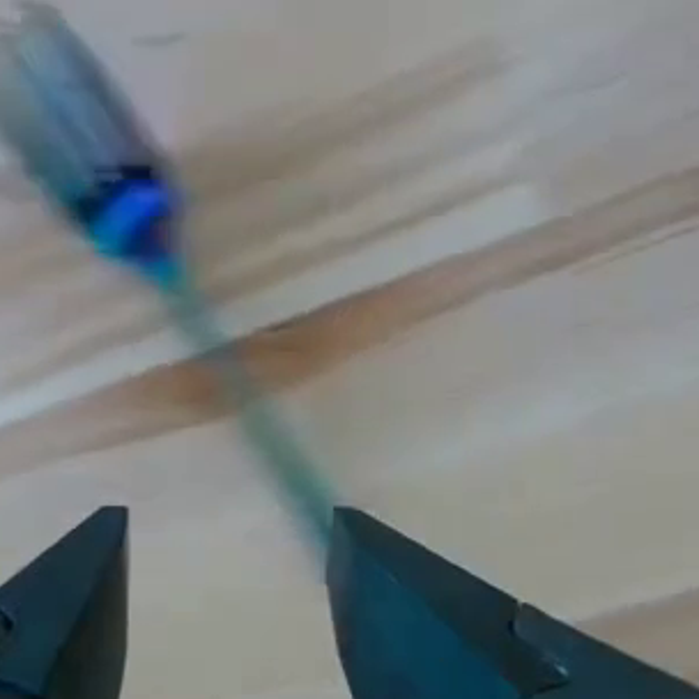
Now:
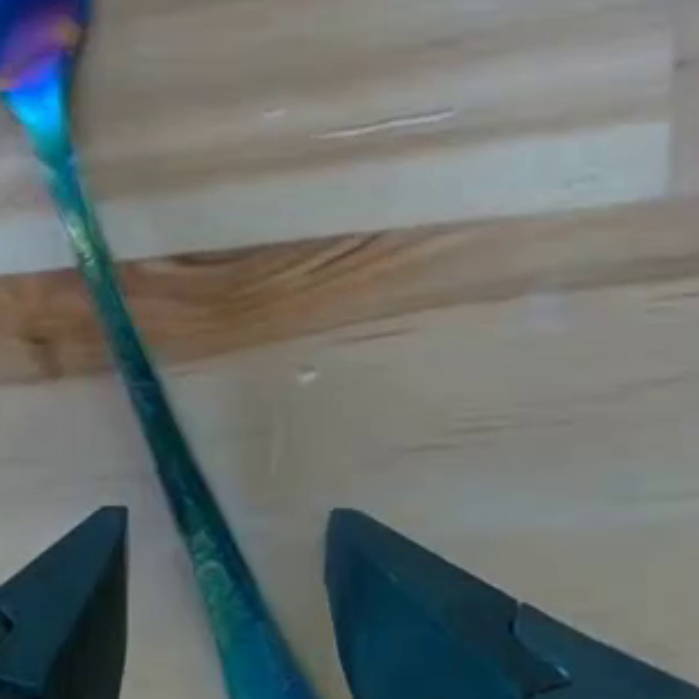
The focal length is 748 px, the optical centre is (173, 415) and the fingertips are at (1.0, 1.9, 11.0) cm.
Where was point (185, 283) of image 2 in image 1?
[278, 342]
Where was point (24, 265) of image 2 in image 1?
[179, 354]
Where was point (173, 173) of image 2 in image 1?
[257, 278]
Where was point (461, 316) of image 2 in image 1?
[448, 319]
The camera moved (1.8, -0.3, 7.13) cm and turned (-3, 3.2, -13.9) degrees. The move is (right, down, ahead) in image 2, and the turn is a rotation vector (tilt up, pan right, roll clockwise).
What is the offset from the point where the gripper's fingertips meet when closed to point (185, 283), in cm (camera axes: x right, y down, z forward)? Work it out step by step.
Same point in image 1: (278, 342)
Lens distortion: small
With the camera's turn undone = (278, 342) rotated by (3, -3.2, 13.9) degrees = (256, 326)
Parallax in x = 256 - 185 = 71 px
Pixels from centre = 256 - 173 = 83 px
Depth = (focal length * move right - pixels from centre * move ahead) / parallax = (748 * 1.8 - 83 * 7.13) / 71 = (1346.4 - 591.79) / 71 = 754.61 / 71 = 10.6 cm
Right of the camera = (x - centre x) * depth / focal length = (185 - 173) * 10.6 / 748 = 0.2 cm
Down from the camera = (y - centre y) * depth / focal length = (283 - 415) * 10.6 / 748 = -1.9 cm
From the fingertips = (right, down, depth) - fingertips = (0.2, -1.9, 10.6) - (1.0, 1.9, 11.0) = (-0.8, -3.8, -0.4) cm
Would the fingertips close on that exact spot? no
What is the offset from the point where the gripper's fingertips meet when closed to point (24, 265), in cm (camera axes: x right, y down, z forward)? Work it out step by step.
Same point in image 1: (179, 354)
Lens distortion: small
With the camera's turn undone = (179, 354) rotated by (3, -3.2, 13.9) degrees = (157, 313)
Parallax in x = 157 - 24 = 133 px
Pixels from centre = 157 - 173 = -16 px
Depth = (focal length * move right - pixels from centre * move ahead) / parallax = (748 * 1.8 - (-16) * 7.13) / 133 = (1346.4 - (-114.08)) / 133 = 1460.48 / 133 = 11.0 cm
Right of the camera = (x - centre x) * depth / focal length = (24 - 173) * 11.0 / 748 = -2.2 cm
Down from the camera = (y - centre y) * depth / focal length = (265 - 415) * 11.0 / 748 = -2.2 cm
From the fingertips = (right, down, depth) - fingertips = (-2.2, -2.2, 11.0) - (1.0, 1.9, 11.0) = (-3.2, -4.1, 0.0) cm
Would the fingertips close on that exact spot? no
